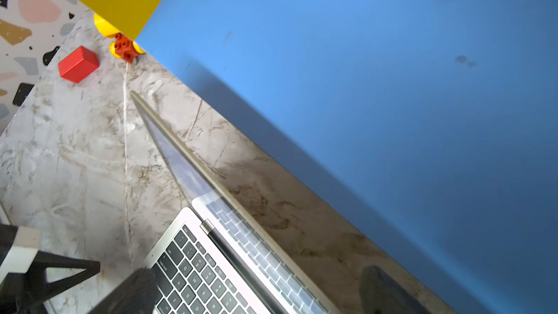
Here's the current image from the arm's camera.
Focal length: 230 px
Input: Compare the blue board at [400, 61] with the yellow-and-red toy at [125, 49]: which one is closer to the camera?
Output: the blue board
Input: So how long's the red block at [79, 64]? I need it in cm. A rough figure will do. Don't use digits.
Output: seven centimetres
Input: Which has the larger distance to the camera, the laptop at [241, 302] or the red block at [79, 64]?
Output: the red block
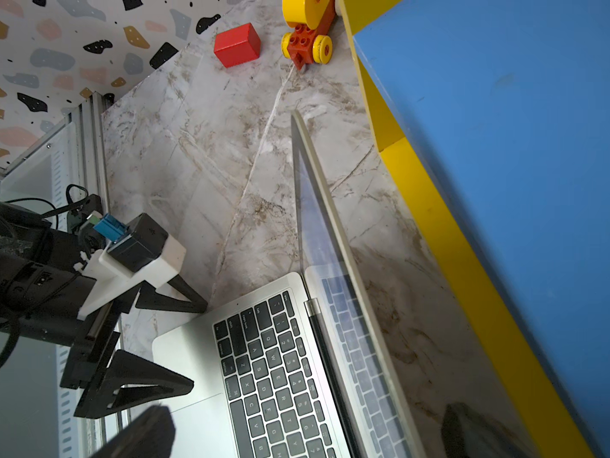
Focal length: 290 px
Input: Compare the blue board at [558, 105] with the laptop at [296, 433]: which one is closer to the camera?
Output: the blue board
